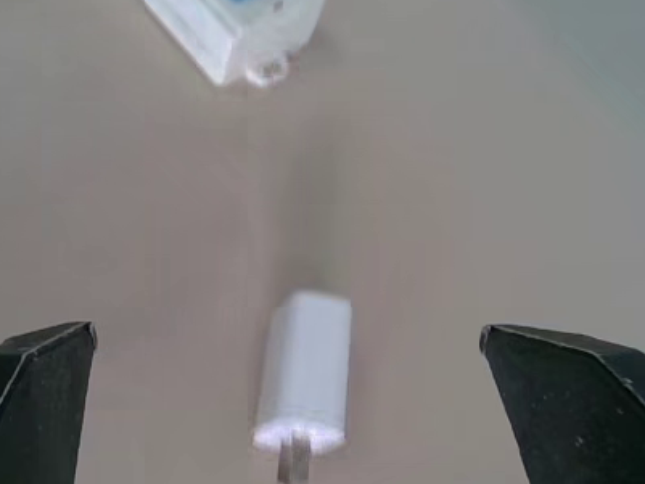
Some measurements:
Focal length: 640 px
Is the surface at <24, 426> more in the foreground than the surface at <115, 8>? yes
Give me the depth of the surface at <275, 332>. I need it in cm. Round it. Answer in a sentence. The surface at <275, 332> appears at a camera distance of 24 cm.
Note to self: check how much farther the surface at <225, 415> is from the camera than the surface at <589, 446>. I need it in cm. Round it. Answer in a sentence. From the viewpoint, the surface at <225, 415> is farther than the surface at <589, 446> by approximately 15 cm.
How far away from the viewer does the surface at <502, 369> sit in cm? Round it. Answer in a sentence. The surface at <502, 369> has a depth from the camera of 10 cm.
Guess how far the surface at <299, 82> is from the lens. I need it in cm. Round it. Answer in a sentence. The photo places the surface at <299, 82> at a depth of 33 cm.
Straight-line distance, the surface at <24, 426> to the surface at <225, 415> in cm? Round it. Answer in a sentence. The surface at <24, 426> and the surface at <225, 415> are 17 cm apart.
